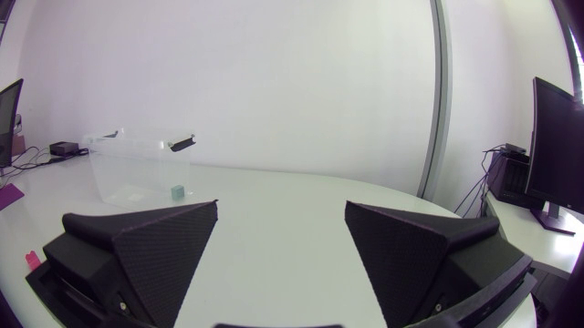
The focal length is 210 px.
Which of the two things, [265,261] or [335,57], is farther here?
[335,57]

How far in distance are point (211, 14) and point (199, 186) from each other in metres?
0.676

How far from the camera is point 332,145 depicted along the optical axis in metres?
0.816

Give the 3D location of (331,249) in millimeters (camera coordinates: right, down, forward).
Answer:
(92, 185, 363)

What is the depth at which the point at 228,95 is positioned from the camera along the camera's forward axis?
75.7cm

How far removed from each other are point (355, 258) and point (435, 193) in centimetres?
89.8

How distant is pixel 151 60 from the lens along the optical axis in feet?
2.302

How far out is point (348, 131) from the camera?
804 millimetres

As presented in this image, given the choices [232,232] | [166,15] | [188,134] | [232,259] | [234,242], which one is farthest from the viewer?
[166,15]

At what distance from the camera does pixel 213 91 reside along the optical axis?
2.463ft

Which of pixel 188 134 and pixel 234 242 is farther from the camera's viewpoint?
pixel 188 134

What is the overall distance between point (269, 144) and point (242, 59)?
35.0cm

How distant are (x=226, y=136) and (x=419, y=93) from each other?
865 millimetres

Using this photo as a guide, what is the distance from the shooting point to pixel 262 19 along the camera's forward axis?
2.255 feet

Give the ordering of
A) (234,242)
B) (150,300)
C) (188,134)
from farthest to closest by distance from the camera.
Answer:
(188,134)
(234,242)
(150,300)

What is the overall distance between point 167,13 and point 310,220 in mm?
984

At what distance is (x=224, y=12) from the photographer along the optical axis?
672 millimetres

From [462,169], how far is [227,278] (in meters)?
1.280

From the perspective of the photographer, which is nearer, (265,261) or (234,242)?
(265,261)

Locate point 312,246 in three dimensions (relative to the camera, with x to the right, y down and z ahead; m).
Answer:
(0.055, 0.179, 0.369)

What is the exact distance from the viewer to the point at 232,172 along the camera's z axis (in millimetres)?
754

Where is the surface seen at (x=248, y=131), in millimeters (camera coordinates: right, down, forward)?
(-136, -85, 793)

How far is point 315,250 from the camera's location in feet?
1.177
